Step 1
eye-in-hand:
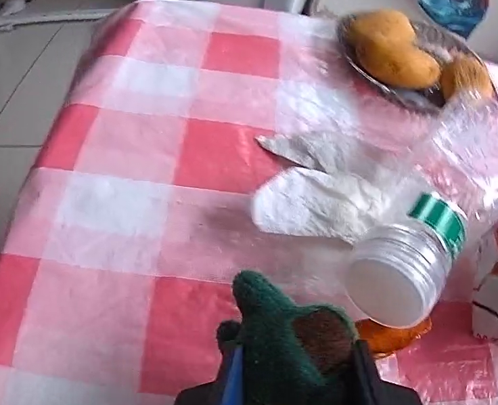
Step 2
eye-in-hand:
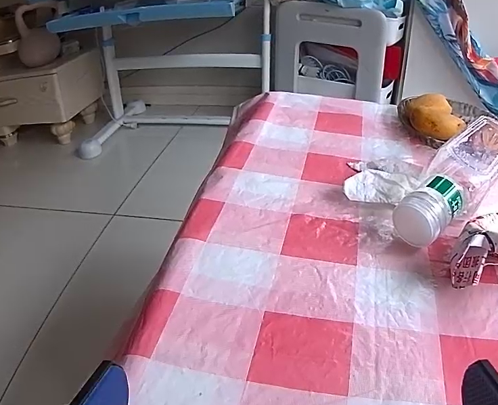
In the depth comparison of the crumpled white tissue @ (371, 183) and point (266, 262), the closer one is point (266, 262).
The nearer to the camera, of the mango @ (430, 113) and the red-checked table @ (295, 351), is the red-checked table.
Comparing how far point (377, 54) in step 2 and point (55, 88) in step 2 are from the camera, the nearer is point (377, 54) in step 2.
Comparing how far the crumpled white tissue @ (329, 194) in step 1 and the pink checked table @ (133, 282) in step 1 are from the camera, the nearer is the pink checked table.
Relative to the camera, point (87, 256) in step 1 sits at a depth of 185 mm.
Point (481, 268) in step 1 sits 180 mm from the camera.
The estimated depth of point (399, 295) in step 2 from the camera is 265 mm.
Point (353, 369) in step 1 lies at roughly 104 mm from the camera.
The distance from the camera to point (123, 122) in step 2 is 1550 mm.
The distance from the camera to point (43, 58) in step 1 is 1022 mm.
